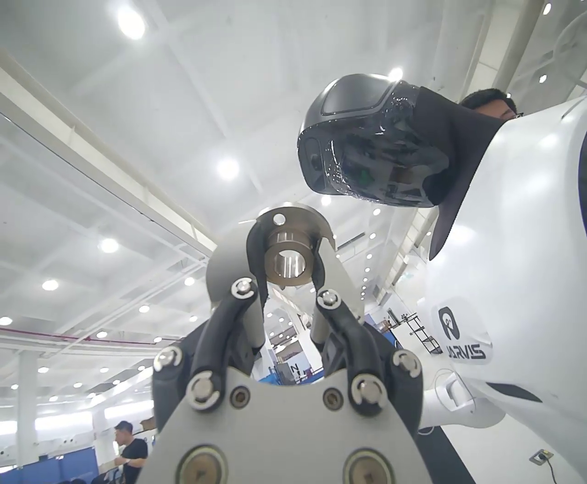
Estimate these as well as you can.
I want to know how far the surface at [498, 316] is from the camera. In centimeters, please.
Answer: Roughly 15.3 cm.
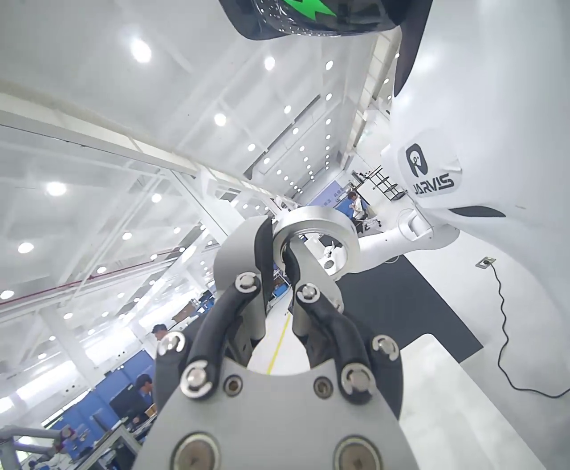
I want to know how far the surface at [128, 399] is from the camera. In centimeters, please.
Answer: Roughly 248.1 cm.
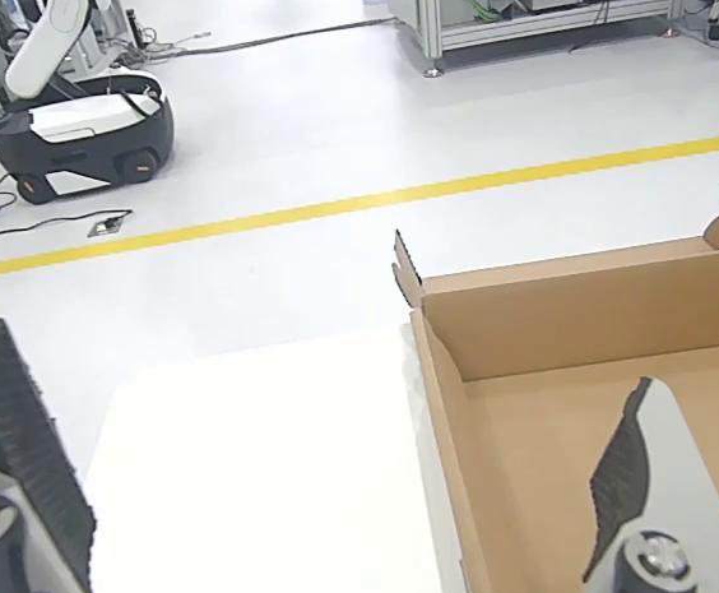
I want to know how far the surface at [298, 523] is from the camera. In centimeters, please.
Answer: Roughly 35.3 cm.
